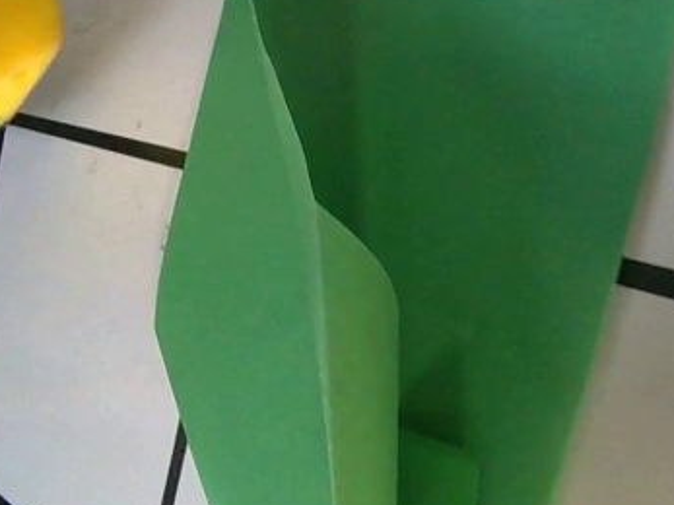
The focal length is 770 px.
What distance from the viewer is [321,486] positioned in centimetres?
13.5

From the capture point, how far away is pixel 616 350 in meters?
0.10

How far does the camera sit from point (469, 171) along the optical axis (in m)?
0.12

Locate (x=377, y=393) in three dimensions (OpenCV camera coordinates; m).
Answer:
(0.006, 0.021, 0.113)

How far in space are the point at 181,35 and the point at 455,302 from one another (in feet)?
0.30

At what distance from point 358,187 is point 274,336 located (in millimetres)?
33

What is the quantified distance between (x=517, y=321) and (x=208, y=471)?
75mm

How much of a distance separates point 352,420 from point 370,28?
70 mm

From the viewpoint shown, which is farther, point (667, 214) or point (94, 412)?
point (94, 412)

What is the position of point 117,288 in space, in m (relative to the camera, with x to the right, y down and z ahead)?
(-0.051, 0.008, 0.180)

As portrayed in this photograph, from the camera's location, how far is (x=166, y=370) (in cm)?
16.6

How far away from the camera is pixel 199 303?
0.524 ft

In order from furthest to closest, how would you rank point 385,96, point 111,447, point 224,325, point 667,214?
point 111,447 → point 224,325 → point 385,96 → point 667,214

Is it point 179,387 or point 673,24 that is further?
point 179,387

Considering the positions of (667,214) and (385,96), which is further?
(385,96)

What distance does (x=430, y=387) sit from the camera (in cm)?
12.2

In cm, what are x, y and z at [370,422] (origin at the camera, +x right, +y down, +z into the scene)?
(0.5, 2.5, 11.2)

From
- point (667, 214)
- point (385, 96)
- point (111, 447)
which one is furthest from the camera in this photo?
point (111, 447)

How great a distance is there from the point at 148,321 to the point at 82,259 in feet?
0.10

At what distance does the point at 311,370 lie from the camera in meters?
0.14

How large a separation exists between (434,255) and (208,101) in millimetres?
66

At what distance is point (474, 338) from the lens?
0.12m

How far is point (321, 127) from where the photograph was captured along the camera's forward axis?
14.2 centimetres
